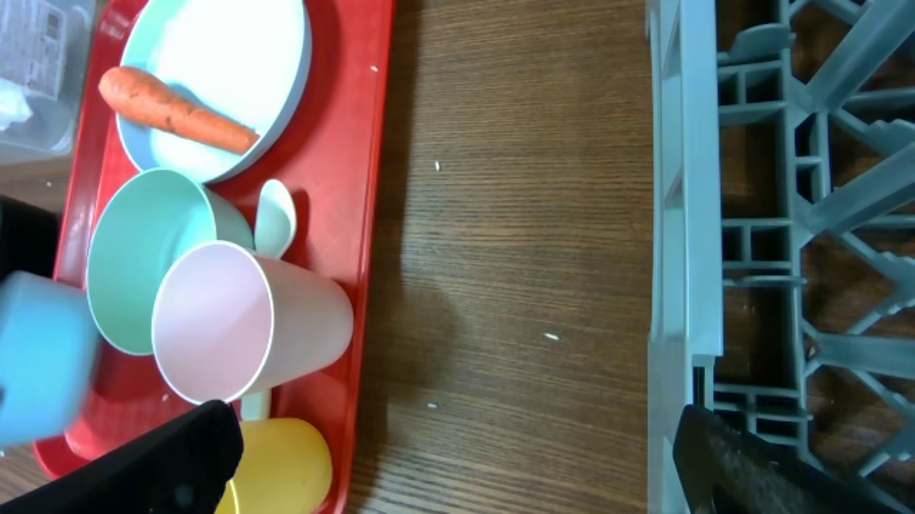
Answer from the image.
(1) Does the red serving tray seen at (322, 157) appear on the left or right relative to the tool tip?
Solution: left
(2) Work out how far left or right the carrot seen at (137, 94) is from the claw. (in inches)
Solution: 8.9in to the left
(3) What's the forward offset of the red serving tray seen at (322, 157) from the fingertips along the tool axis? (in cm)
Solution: 23.3cm
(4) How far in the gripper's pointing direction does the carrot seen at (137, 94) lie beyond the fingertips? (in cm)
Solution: 27.3cm
